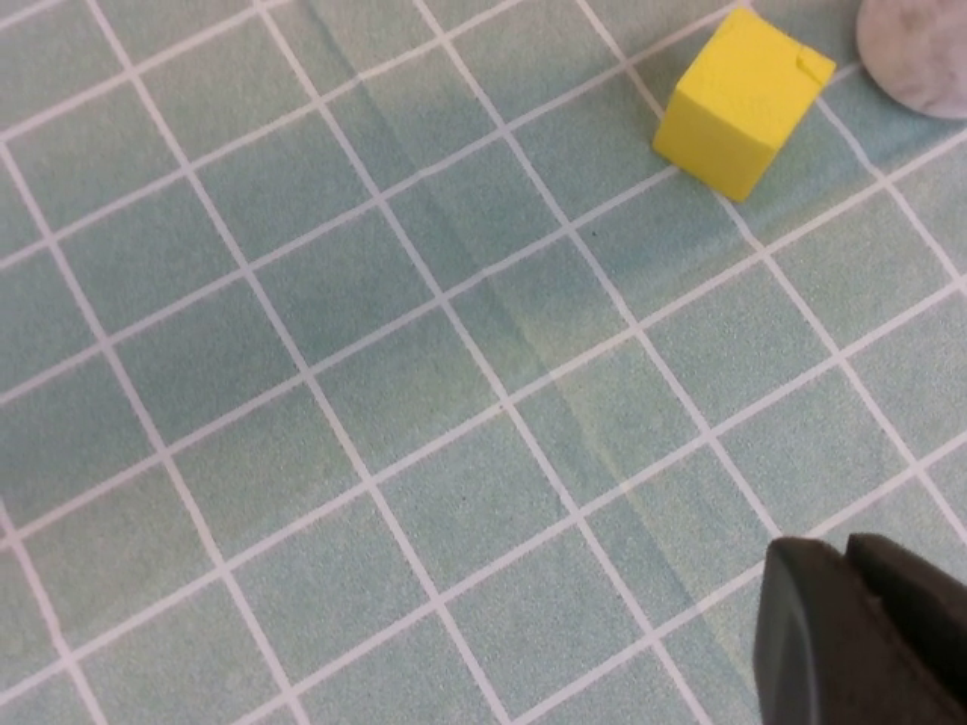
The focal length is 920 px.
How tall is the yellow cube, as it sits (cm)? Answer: 3.6 centimeters
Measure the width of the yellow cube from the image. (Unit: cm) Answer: 3.5 centimeters
